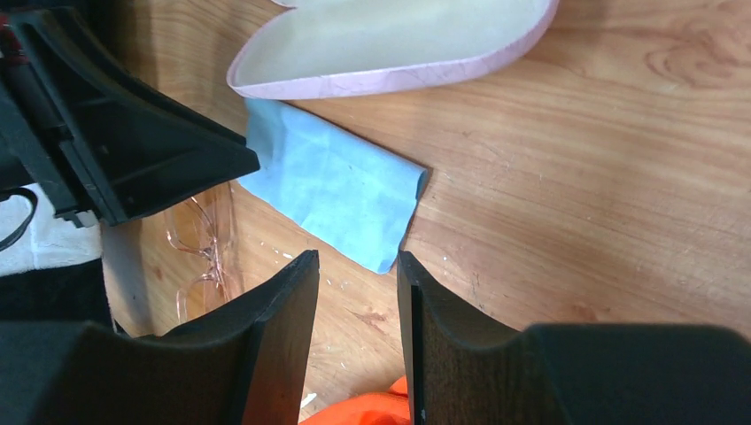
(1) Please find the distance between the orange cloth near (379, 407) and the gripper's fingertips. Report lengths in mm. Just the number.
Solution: 96
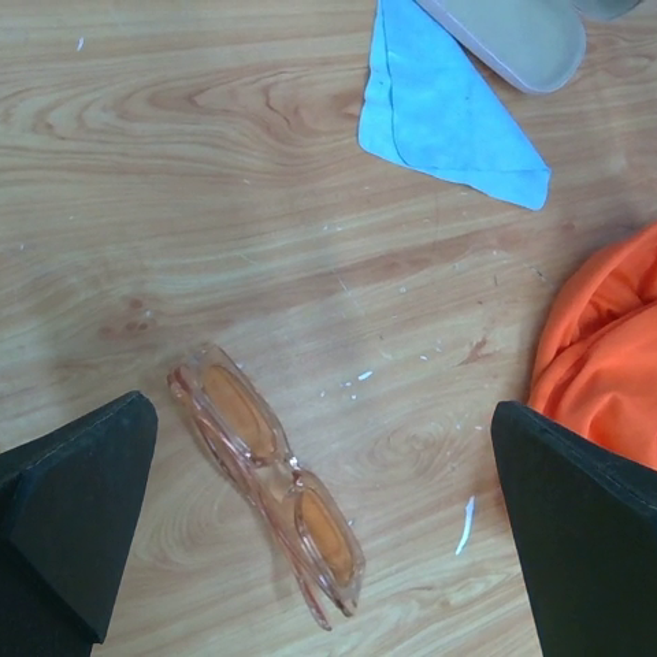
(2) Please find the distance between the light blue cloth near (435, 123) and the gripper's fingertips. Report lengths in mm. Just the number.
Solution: 258
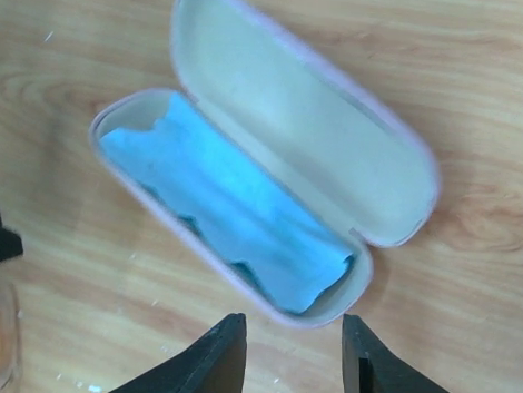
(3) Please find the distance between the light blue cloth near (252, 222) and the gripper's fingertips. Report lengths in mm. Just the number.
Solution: 104
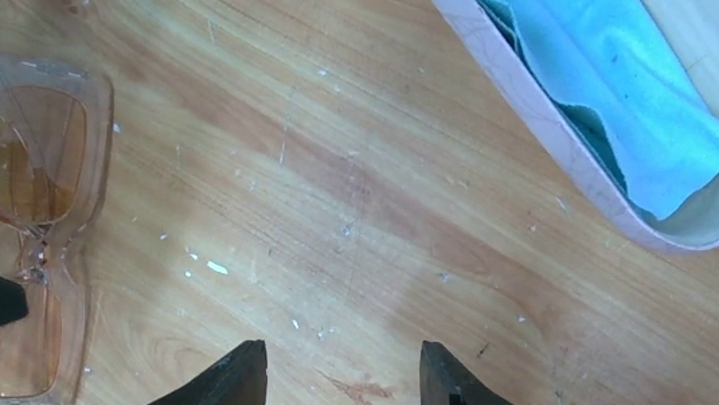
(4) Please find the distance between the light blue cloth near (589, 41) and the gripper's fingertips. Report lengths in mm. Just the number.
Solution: 119
